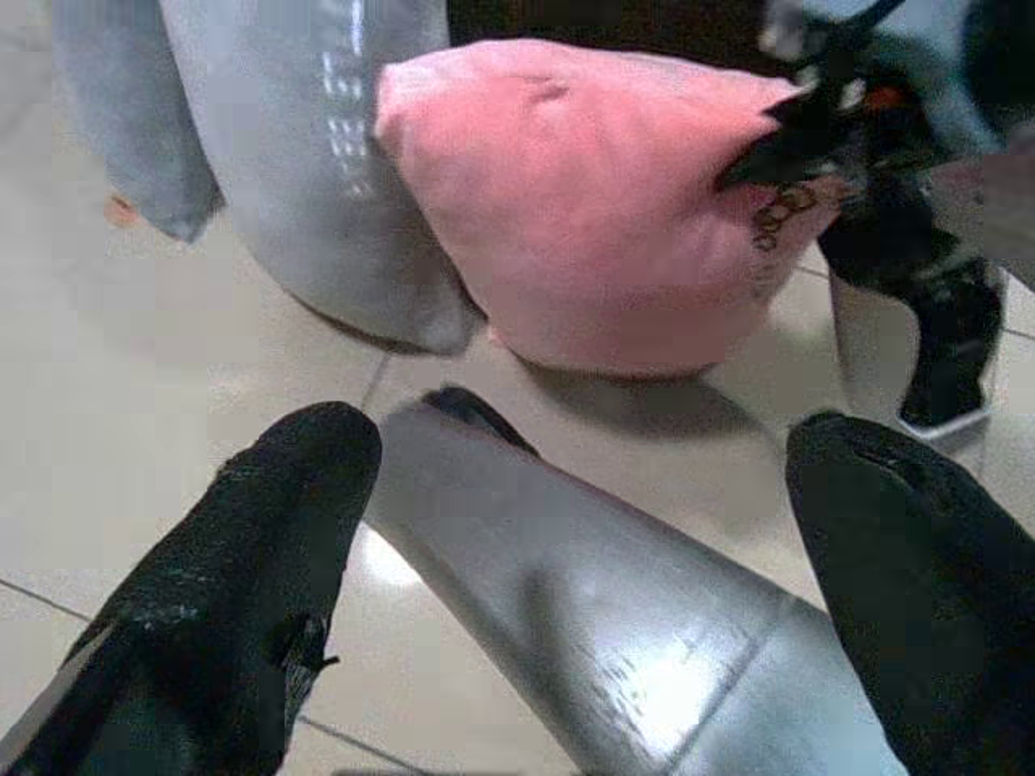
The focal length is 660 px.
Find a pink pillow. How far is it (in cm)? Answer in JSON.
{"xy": [558, 165], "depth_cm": 38.9}
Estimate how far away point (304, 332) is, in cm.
68.5
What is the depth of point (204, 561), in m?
0.061
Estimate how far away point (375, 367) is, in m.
0.674
